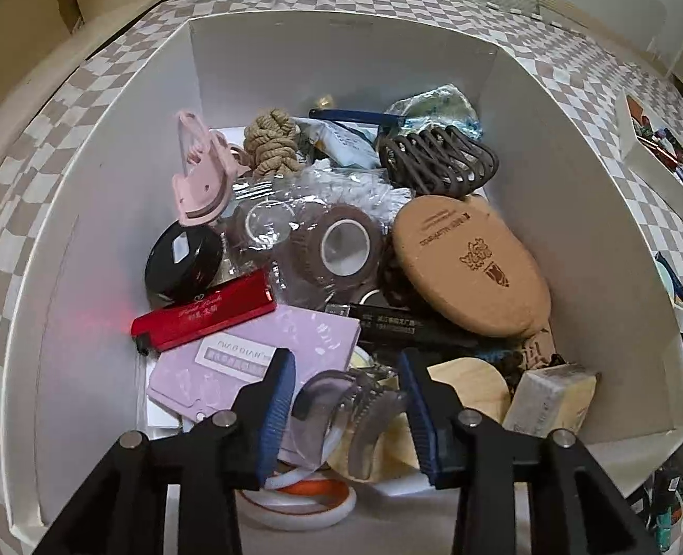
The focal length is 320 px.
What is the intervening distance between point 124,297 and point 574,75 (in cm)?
76.8

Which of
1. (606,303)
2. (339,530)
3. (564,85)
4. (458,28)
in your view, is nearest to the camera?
(339,530)

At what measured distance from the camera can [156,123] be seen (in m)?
0.158

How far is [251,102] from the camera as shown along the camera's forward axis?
9.71 inches

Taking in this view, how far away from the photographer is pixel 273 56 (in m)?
0.210

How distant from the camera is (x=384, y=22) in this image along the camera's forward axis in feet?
0.623

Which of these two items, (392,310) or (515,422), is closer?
(515,422)

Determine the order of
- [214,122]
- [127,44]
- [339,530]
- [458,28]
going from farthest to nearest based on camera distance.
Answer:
[458,28] → [127,44] → [214,122] → [339,530]

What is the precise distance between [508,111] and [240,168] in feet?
0.712

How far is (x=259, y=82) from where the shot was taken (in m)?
0.231

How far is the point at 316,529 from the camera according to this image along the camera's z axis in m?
0.100

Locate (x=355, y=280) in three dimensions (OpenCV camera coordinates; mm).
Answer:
(7, 1, 165)

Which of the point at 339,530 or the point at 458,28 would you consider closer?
the point at 339,530

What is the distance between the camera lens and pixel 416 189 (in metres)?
0.199

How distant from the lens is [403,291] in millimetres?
162

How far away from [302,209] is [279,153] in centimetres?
7.7

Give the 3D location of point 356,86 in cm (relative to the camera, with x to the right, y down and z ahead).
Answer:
(1.3, -16.5, 24.4)

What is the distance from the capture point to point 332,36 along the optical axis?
20.0cm

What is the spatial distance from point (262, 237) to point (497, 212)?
7.55 inches

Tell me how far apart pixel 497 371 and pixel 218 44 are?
291 millimetres

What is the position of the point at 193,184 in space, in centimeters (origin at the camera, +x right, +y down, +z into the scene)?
(-8.2, -5.2, 16.0)

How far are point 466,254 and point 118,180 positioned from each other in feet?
0.595

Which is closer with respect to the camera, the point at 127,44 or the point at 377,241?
the point at 377,241
